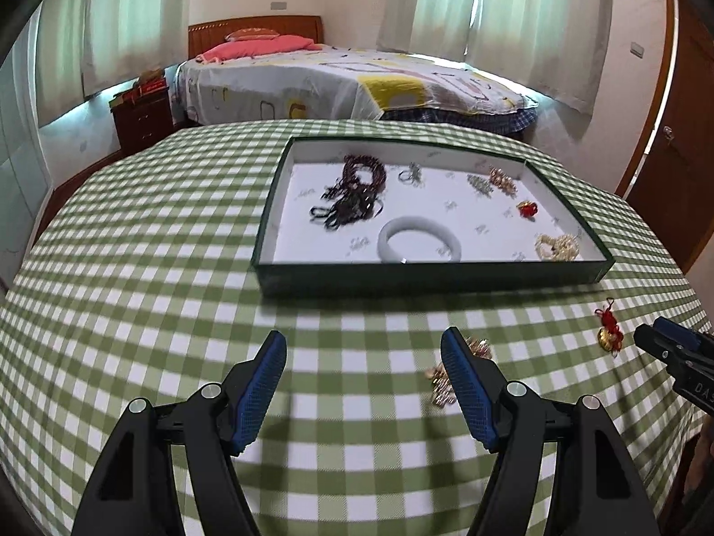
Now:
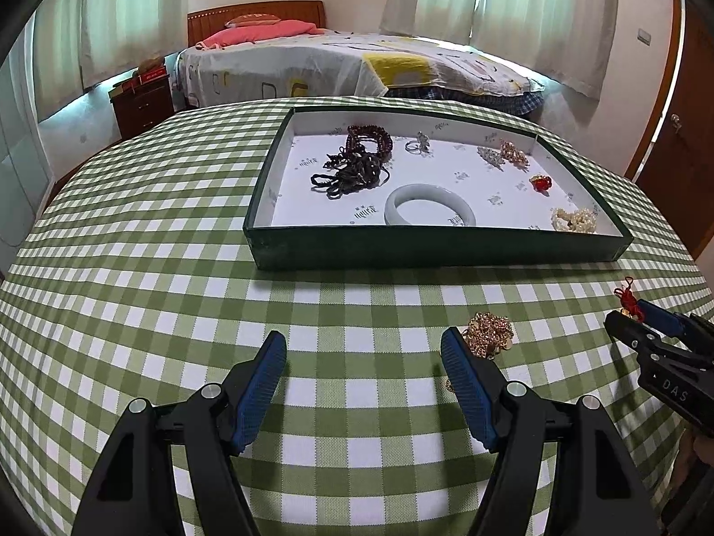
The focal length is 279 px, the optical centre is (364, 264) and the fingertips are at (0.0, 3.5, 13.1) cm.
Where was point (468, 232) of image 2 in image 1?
[453, 266]
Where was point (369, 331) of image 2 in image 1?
[363, 354]
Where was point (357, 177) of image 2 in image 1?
[353, 210]
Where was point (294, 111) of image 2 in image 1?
[293, 140]
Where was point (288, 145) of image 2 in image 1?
[288, 175]
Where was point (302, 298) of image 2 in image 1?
[304, 325]
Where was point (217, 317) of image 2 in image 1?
[228, 340]
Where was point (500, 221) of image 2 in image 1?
[485, 250]
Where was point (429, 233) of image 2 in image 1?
[417, 268]
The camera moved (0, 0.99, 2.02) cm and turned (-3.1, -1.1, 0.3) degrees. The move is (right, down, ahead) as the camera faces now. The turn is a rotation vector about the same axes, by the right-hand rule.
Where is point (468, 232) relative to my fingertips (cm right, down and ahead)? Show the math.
In image 1: (453, 266)
Lens distortion: too large to triangulate
Estimated depth ≈ 14.7 cm
Right of the camera ≈ 5.8 cm
Down from the camera ≈ -1.8 cm
From the fingertips = (right, down, depth) − fingertips = (5.8, -1.8, 14.7) − (0.0, 3.5, 13.1) = (5.8, -5.3, 1.6) cm
Would closing now pinch that exact spot? no
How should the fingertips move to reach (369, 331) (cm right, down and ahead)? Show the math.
In image 1: (363, 354)
Lens distortion: small
With the camera's turn undone = (363, 354) rotated by (3.1, 1.1, -0.3) degrees = (369, 338)
Shift in y = 338 − 331 = 7 px, too small to triangulate
Estimated depth ≈ 14.1 cm
Right of the camera = (x − centre x) × depth / focal length = (369 − 364) × 14.1 / 279 = 0.3 cm
Down from the camera = (y − centre y) × depth / focal length = (331 − 264) × 14.1 / 279 = 3.4 cm
From the fingertips = (right, down, depth) − fingertips = (0.3, 3.4, 14.1) − (0.0, 3.5, 13.1) = (0.3, -0.1, 1.0) cm
Would closing now pinch that exact spot? maybe
